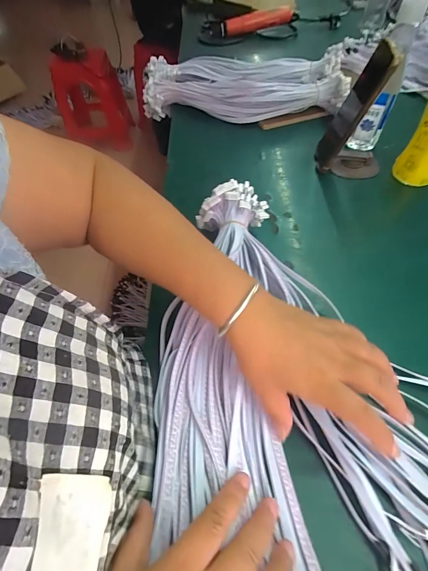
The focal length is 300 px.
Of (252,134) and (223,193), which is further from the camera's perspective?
(252,134)

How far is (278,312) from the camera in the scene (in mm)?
244

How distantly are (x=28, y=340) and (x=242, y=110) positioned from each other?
58.6 centimetres

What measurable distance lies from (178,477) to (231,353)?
0.11 m

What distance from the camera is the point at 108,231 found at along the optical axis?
0.26 m

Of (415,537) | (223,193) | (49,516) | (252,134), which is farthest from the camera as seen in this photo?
(252,134)

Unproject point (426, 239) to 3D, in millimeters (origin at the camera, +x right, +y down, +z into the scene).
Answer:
(297, -65, 417)

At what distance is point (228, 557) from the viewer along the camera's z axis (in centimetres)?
18.5

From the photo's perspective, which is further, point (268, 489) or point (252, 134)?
point (252, 134)

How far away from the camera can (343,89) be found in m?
0.56

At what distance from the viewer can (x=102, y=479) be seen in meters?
0.16

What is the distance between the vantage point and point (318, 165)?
505 mm

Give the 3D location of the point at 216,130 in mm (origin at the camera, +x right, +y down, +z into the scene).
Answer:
(6, -340, 656)

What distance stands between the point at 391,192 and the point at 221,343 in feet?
1.24

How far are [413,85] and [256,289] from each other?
0.68m

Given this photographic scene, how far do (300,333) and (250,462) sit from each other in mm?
117

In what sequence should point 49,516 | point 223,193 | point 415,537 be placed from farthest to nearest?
point 223,193 > point 415,537 > point 49,516

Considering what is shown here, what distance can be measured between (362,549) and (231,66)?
0.83 meters

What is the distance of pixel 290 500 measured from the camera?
0.788 ft

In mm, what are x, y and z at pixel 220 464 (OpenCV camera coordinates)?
(5, 140, 233)

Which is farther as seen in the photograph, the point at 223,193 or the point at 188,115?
the point at 188,115

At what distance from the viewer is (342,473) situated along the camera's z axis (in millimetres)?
245

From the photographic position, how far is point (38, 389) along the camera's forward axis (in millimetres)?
145
